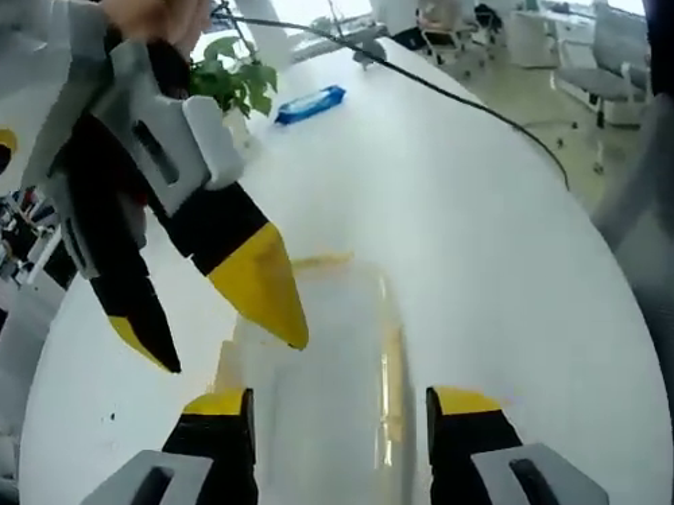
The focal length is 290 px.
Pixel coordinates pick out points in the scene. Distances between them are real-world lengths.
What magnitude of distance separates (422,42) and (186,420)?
12.055 ft

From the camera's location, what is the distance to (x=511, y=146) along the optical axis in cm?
31.8

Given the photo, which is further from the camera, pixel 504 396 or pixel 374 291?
pixel 374 291

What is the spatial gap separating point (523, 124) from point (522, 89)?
0.82 metres

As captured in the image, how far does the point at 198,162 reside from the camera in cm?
7.7

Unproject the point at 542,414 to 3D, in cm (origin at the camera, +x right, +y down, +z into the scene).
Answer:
(14.0, 11.0, 13.3)

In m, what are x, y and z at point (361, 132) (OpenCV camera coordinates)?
(0.043, -0.211, 0.470)

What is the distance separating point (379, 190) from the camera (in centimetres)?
34.2

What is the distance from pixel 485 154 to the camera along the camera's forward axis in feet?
1.06

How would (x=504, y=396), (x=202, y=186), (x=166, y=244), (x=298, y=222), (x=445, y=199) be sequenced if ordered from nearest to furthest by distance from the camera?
1. (x=202, y=186)
2. (x=504, y=396)
3. (x=445, y=199)
4. (x=298, y=222)
5. (x=166, y=244)

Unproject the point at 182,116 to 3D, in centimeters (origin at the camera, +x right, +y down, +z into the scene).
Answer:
(-4.7, -4.2, 7.1)

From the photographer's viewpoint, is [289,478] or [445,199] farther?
[445,199]

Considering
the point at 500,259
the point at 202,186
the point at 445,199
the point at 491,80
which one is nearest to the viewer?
the point at 202,186

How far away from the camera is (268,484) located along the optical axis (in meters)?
0.16

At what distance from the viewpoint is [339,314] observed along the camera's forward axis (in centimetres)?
24.7

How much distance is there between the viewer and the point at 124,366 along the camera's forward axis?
0.29 m

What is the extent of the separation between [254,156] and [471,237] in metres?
0.48

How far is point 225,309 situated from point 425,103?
0.50 metres

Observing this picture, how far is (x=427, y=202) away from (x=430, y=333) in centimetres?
15.3

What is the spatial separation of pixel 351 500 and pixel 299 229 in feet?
0.95

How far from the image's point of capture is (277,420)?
197 mm

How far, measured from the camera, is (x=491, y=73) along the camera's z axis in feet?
8.02

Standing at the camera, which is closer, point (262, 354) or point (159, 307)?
point (159, 307)
